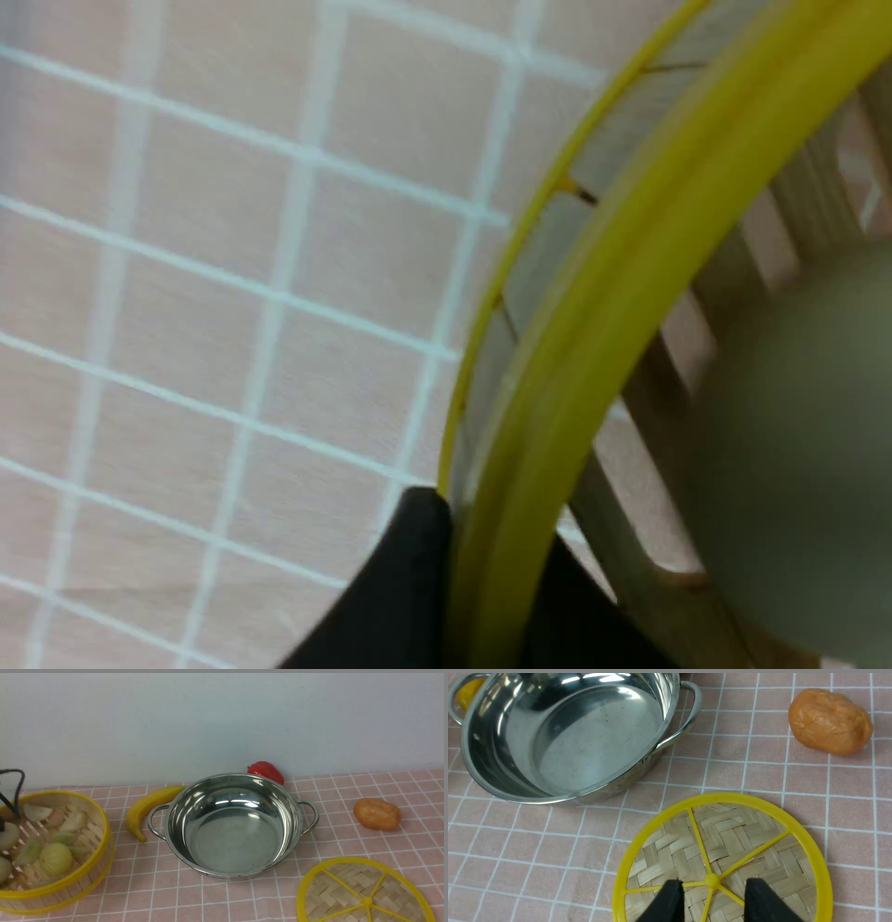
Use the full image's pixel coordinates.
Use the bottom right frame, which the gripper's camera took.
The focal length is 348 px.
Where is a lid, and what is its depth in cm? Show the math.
Position in the image: (724, 842)
Endpoints: (618, 869), (828, 869)
Size in pixels = 828 - 618 = 210 px
Physical size ≈ 22.4 cm
Distance from the camera = focal length · physical size / size in pixels = 348 · 22.4 / 210 = 37.1 cm
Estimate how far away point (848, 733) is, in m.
0.37
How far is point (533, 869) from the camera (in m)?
0.43
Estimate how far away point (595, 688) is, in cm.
52.7
